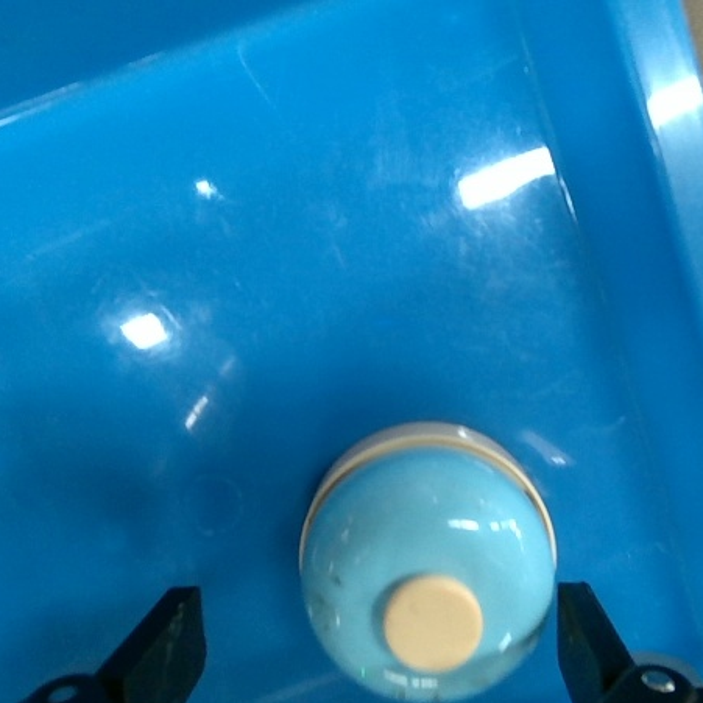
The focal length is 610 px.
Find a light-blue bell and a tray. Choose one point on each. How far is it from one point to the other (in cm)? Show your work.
Light-blue bell: pixel (429, 583), depth ≈ 12.5 cm
Tray: pixel (309, 234), depth ≈ 15.1 cm
Gap in the image plane ≈ 8.4 cm
Depth gap = 15.1 - 12.5 = 2.6 cm
Straight-line distance = √(gap in the image plane² + depth gap²) = √(8.4² + 2.6²) = 8.8 cm
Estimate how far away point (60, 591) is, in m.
0.162
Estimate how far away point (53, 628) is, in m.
0.163
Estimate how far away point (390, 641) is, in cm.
12.7
